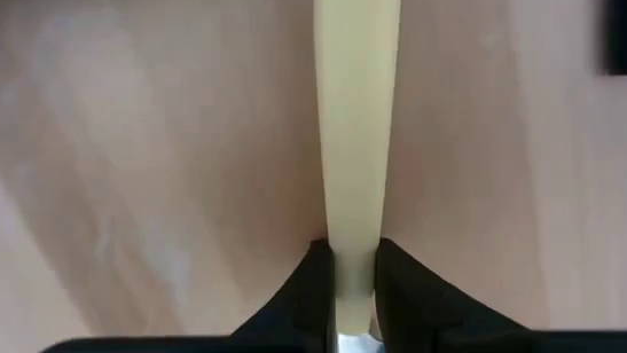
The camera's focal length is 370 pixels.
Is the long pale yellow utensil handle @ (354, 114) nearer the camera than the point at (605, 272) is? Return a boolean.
True
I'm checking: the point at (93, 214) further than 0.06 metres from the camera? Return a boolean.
True
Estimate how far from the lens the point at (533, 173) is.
Roughly 0.107 metres
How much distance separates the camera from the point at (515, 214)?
Roughly 0.110 metres
